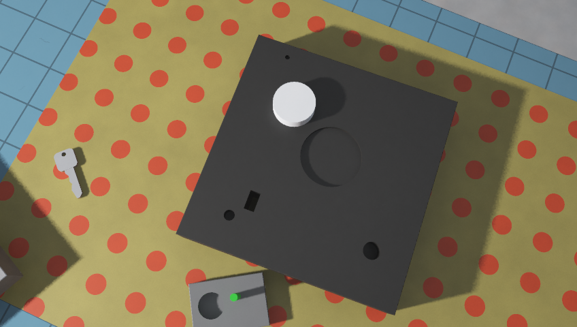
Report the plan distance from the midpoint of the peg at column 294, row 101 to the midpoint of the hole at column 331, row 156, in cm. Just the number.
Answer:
5.5
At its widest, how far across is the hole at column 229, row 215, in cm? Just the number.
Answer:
0.9
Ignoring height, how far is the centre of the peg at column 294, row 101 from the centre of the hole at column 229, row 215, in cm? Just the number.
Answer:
11.0
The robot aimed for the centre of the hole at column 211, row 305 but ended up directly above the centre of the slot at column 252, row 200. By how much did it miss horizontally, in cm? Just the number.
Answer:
9.2
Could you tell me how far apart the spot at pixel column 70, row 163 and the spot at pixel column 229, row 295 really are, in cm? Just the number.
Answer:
18.9
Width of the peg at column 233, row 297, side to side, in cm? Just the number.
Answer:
0.6
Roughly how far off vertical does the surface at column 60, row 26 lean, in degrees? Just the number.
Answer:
90
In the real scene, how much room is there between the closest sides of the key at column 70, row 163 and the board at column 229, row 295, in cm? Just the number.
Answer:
12.7
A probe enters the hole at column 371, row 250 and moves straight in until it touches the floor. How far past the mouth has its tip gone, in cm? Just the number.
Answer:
1.6
